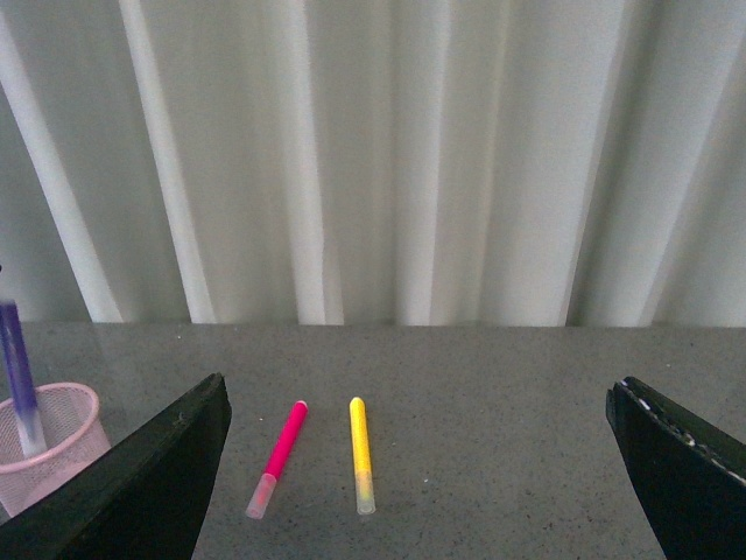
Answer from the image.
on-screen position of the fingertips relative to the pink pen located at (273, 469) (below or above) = above
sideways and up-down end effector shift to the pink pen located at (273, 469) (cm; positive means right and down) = [-10, +29]
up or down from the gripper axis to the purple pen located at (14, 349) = down
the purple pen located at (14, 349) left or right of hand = left
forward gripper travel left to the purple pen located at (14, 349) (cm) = 20
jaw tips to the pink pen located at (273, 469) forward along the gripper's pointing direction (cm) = 20
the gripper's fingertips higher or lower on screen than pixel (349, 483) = higher
